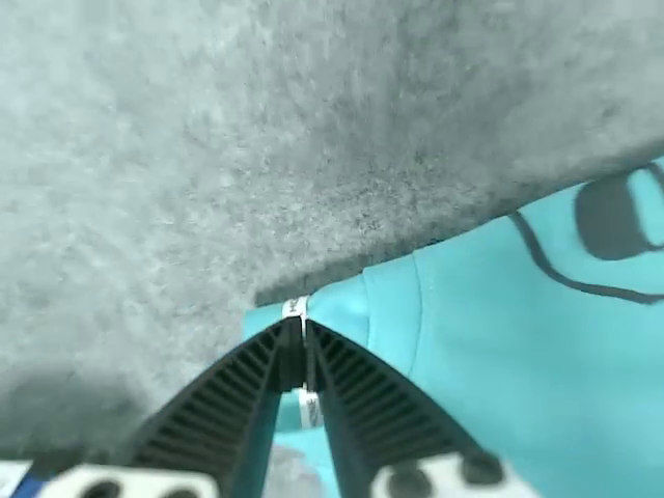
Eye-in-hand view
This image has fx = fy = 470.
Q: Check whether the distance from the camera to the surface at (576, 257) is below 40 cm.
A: yes
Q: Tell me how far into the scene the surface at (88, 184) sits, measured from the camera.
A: about 20.6 cm
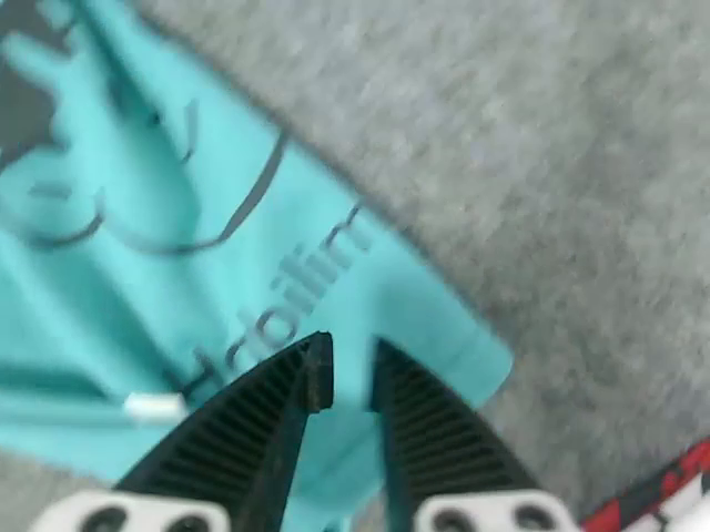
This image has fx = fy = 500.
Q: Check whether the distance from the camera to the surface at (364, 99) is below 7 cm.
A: no
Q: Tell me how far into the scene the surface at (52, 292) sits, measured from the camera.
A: about 15.4 cm
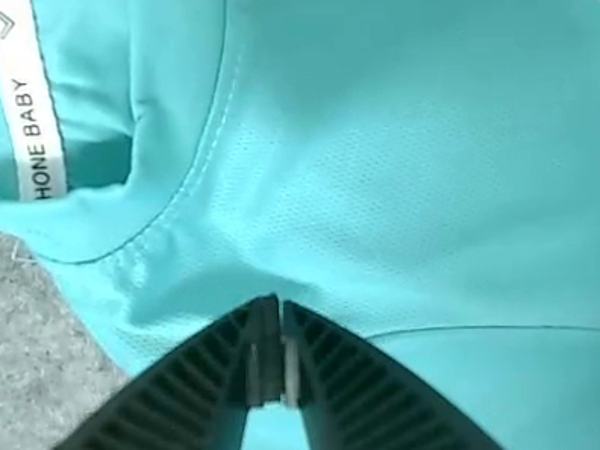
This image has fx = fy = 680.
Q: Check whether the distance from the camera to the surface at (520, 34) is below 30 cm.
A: yes
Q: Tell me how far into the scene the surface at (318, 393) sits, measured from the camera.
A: about 10.5 cm
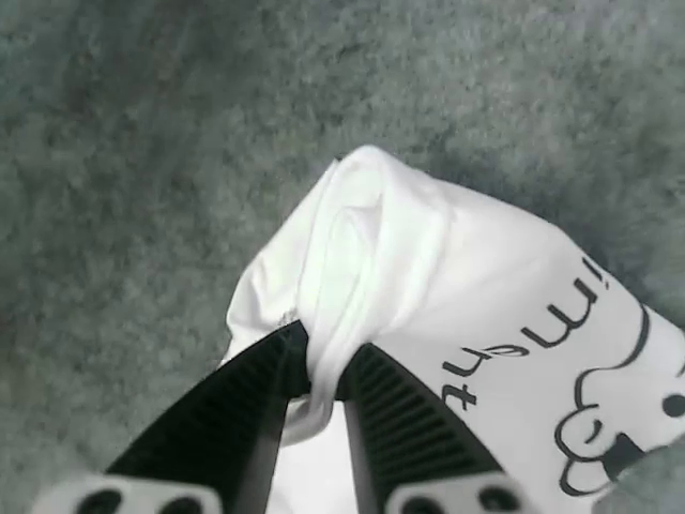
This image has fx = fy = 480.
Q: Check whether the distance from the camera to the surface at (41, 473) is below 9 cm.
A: no
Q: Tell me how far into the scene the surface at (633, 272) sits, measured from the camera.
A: about 17.0 cm
